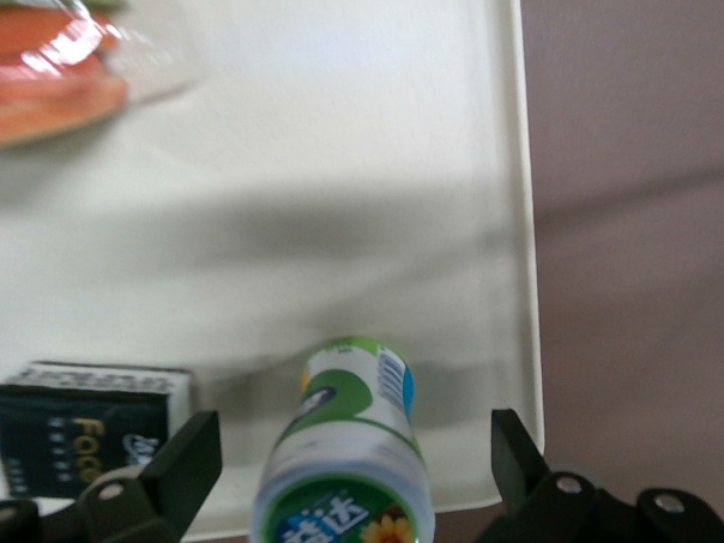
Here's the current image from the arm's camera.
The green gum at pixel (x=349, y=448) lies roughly 1.0 in from the fingertips.
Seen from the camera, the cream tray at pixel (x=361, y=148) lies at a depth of 7.3 in.
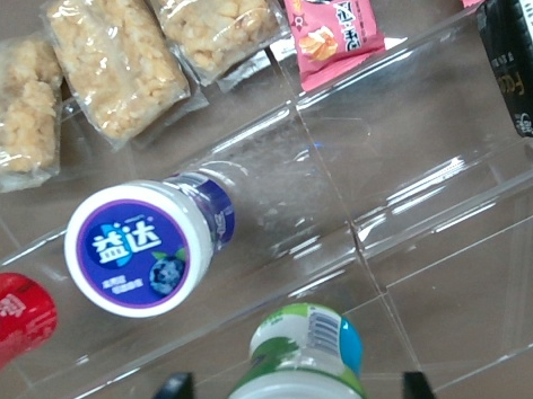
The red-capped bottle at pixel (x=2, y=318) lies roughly 6.8 in from the fingertips.
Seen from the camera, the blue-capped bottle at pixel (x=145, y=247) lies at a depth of 6.7 in.
